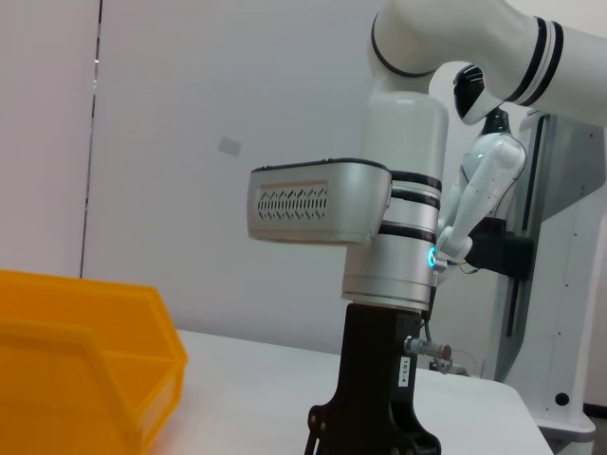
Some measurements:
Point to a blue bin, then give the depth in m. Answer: blue bin not found
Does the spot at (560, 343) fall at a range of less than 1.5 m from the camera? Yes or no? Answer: no
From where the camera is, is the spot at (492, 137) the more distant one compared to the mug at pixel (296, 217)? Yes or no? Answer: no mug visible
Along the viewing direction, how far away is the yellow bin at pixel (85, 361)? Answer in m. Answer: about 0.38 m
